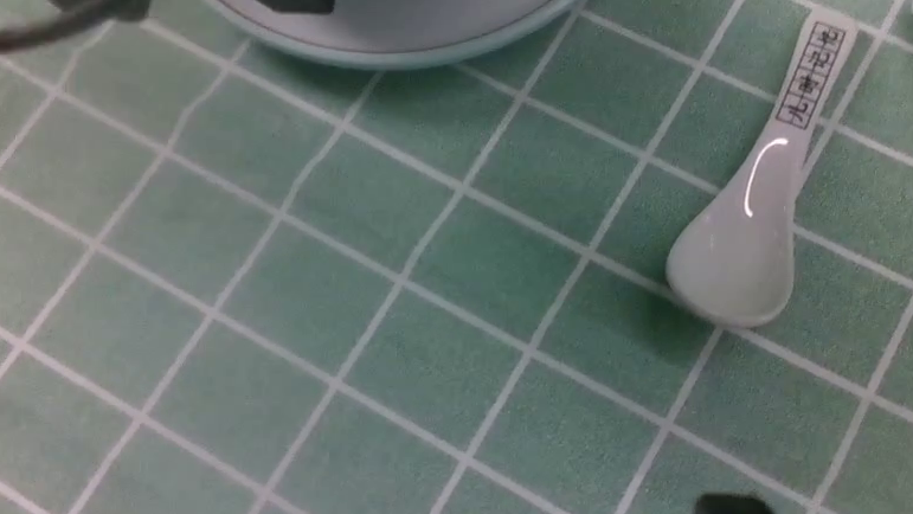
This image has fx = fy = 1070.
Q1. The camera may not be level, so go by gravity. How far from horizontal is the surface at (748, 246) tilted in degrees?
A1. roughly 22 degrees

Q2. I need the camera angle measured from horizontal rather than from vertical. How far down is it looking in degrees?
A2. roughly 68 degrees

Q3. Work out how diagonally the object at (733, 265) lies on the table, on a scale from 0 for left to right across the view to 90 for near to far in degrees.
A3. roughly 64 degrees

